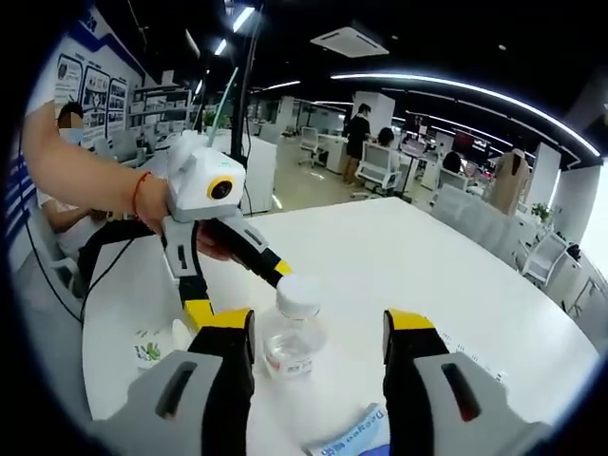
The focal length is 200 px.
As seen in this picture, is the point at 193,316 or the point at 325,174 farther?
the point at 325,174

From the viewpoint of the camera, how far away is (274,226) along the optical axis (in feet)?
1.736

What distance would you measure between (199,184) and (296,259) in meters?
0.304

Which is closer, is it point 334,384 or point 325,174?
point 334,384

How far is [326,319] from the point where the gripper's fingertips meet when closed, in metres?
0.200

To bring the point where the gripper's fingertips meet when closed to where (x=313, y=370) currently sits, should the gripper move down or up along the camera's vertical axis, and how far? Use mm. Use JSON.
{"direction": "down", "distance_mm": 145}

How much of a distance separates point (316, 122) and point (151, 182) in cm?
542.1

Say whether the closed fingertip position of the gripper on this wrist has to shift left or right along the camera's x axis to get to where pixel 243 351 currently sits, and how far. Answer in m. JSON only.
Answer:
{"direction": "left", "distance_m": 0.040}

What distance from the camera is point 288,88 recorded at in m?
4.458

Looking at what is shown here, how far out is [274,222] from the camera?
545 millimetres

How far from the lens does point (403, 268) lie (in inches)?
17.73

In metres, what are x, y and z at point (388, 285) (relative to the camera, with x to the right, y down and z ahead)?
(0.155, 0.135, 0.390)

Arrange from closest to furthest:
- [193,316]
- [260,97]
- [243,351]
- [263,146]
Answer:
[243,351], [193,316], [263,146], [260,97]

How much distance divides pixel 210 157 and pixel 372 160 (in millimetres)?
2874

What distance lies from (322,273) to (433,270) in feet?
1.003

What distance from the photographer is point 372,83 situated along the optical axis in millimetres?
4393

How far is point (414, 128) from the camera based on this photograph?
2.897 m

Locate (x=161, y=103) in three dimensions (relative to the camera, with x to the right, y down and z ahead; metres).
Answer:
(-3.553, -2.756, 2.998)

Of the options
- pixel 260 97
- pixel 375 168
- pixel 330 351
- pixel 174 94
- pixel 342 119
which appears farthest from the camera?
pixel 342 119

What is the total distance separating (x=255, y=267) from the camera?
0.704ft

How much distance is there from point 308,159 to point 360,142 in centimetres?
168.9

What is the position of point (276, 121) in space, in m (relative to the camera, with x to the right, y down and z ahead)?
(-1.000, -2.651, 4.754)

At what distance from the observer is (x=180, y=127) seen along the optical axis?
3.356m

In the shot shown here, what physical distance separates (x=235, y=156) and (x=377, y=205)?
577 millimetres

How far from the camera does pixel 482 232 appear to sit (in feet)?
2.314

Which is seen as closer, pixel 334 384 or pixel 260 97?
pixel 334 384

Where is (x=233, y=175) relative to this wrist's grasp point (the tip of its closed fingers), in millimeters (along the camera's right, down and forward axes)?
(-85, -97, 39)
